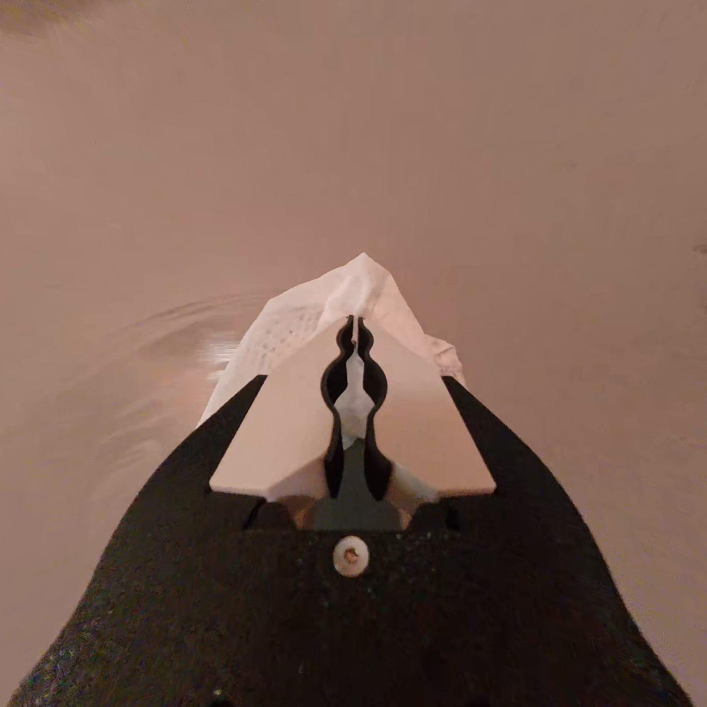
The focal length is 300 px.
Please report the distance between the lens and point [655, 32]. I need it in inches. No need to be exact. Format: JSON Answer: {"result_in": 9}
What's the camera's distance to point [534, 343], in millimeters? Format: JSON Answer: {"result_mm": 165}
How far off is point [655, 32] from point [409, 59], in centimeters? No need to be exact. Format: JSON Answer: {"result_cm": 20}
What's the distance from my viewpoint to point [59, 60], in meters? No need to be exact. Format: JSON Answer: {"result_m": 0.16}
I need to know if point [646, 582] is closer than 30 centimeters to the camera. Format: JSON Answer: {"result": true}
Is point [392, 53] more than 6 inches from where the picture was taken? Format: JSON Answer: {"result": true}
